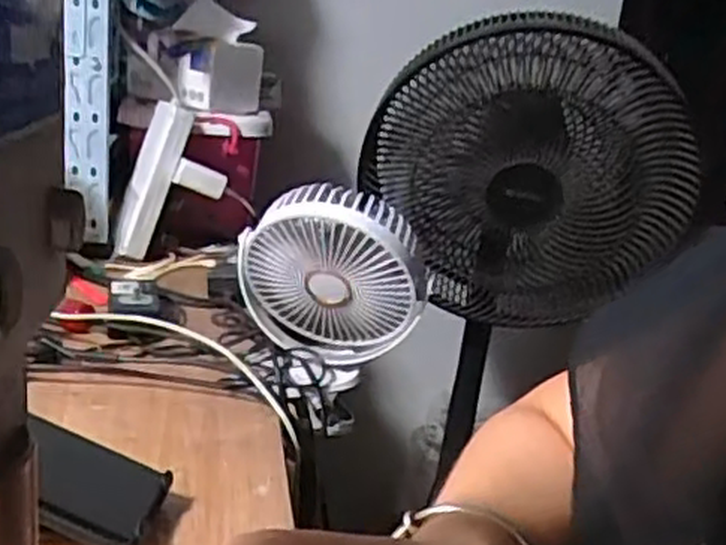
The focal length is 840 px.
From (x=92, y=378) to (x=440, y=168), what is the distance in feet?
1.59

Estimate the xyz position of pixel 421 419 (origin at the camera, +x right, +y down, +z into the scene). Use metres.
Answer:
(0.102, 0.258, 1.470)

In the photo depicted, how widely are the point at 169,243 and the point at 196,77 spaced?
0.702ft

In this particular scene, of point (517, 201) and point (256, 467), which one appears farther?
point (517, 201)

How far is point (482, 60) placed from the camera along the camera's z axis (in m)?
0.91

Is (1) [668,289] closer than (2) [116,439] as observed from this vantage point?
Yes

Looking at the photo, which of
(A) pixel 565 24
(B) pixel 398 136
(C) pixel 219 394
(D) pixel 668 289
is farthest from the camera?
(B) pixel 398 136

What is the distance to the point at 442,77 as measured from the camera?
96.3cm

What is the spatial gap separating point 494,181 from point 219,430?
513 millimetres

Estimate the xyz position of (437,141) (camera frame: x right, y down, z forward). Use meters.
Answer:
(0.086, -0.152, 0.973)

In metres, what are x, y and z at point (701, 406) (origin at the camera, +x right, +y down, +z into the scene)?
(0.112, 0.044, 0.281)

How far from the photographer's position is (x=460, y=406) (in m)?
1.27

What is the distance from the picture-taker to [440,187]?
0.99 m

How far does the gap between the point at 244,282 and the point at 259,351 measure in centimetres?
6.4

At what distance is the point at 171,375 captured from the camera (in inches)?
26.19

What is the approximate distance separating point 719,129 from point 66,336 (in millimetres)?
1148

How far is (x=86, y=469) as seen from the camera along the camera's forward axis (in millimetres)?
492

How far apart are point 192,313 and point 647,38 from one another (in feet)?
3.05

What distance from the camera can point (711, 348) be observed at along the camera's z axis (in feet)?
0.93

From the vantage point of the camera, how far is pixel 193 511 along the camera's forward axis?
512 mm

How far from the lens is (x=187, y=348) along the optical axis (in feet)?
2.31

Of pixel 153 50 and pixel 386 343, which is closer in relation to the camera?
pixel 386 343

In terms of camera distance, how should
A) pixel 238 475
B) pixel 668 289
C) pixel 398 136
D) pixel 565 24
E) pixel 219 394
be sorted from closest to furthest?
pixel 668 289
pixel 238 475
pixel 219 394
pixel 565 24
pixel 398 136
